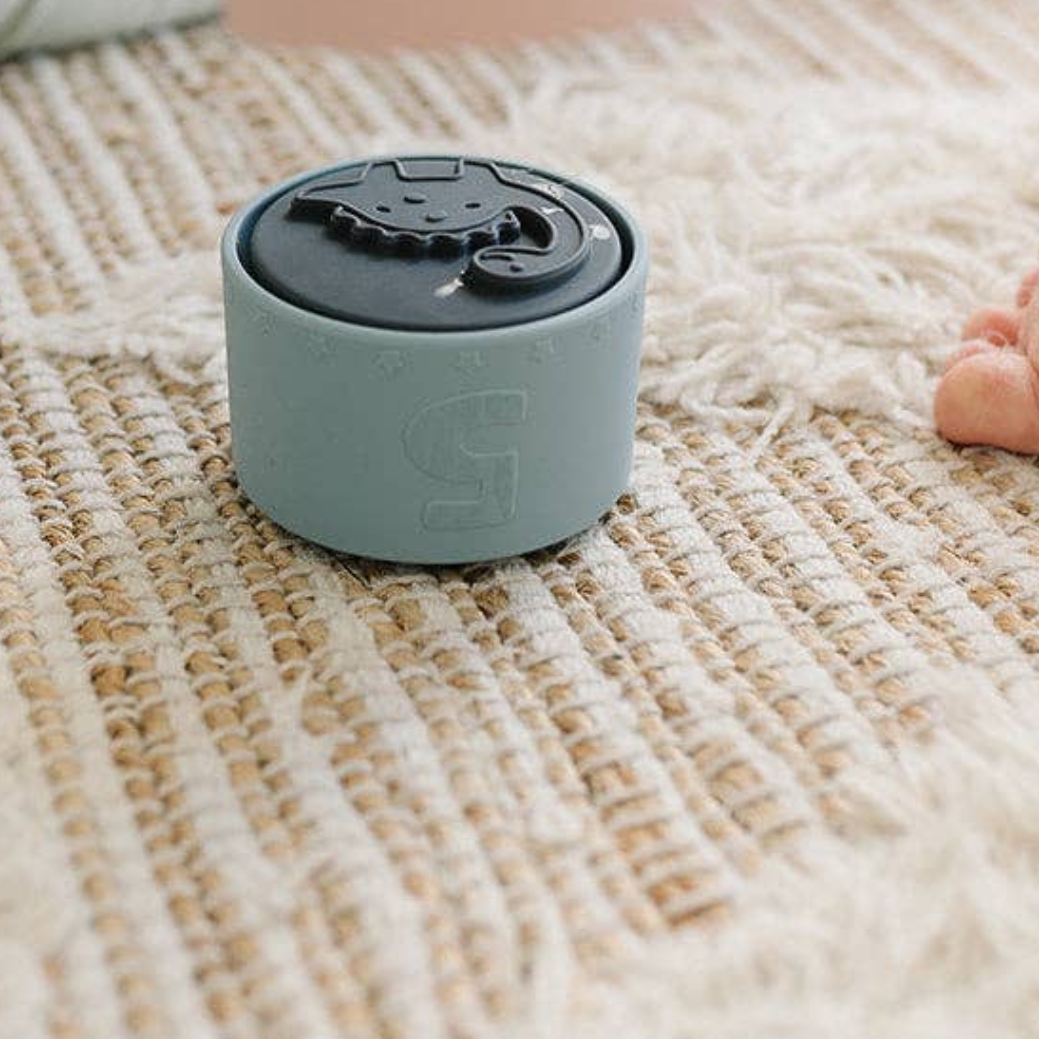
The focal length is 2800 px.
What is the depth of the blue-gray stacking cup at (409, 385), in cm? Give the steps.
Edge pixels: (226, 359), (641, 359)
Physical span ≈ 8.7 cm
Span in pixels = 641 - 226 = 415 px
Distance = focal length × physical span / span in pixels = 2800 × 8.7 / 415 = 58.7 cm
